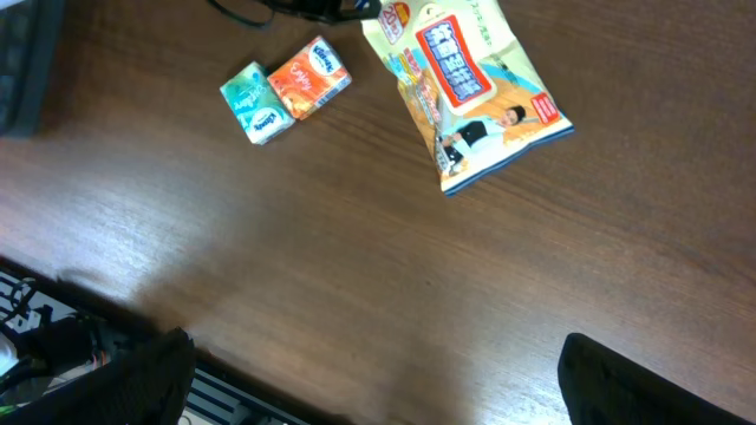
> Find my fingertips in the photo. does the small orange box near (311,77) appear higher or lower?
higher
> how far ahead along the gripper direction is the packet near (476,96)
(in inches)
12 inches
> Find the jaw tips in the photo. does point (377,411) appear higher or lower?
lower
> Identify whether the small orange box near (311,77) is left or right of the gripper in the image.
left
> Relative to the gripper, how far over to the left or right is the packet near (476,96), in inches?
4 inches right
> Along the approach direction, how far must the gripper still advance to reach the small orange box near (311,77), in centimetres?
35 centimetres
